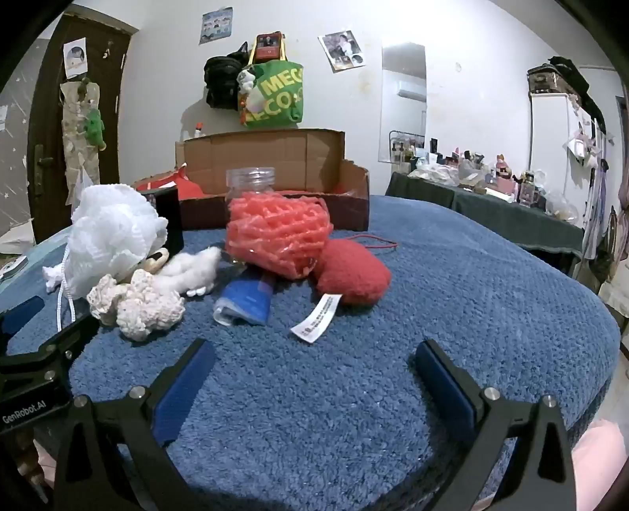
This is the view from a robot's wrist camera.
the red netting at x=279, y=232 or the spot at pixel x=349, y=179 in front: the red netting at x=279, y=232
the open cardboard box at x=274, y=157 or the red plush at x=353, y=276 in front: the red plush
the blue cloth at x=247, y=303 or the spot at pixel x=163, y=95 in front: the blue cloth at x=247, y=303
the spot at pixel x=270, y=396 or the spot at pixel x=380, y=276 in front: the spot at pixel x=270, y=396
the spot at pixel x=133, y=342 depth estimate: 98 mm
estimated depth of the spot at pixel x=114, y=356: 86 mm
